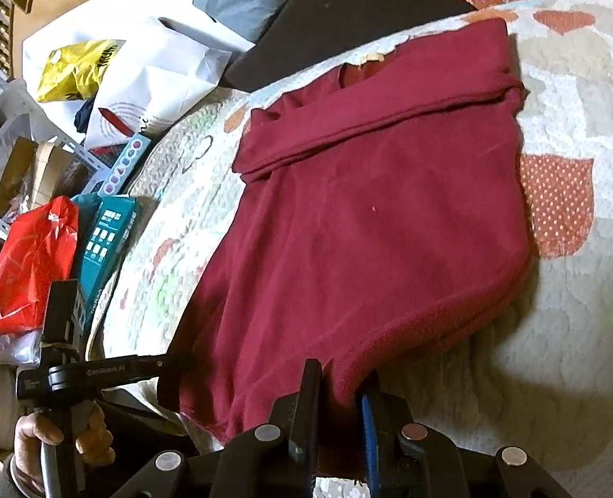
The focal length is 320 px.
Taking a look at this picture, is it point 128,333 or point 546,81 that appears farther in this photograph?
point 128,333

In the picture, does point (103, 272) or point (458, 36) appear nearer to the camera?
point (458, 36)

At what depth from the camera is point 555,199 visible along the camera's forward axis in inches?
6.47

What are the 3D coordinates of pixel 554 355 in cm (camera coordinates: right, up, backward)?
(12.7, -5.1, -12.4)

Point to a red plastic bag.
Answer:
(33,261)

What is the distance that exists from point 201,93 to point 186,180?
30.7 centimetres

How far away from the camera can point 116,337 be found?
0.511 meters

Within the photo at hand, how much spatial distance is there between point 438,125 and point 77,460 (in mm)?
434

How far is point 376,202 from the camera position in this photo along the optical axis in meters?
0.251

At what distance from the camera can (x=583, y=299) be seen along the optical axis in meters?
0.125

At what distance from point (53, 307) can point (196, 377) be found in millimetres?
154

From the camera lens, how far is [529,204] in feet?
0.578

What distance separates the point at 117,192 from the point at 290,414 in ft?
2.954

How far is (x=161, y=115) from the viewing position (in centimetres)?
79.8

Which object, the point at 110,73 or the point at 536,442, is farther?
the point at 110,73

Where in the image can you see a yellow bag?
[80,67]

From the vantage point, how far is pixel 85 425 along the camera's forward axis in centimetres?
20.7

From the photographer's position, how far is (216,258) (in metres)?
0.387

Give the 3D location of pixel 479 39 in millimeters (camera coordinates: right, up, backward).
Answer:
(175, 233, -257)
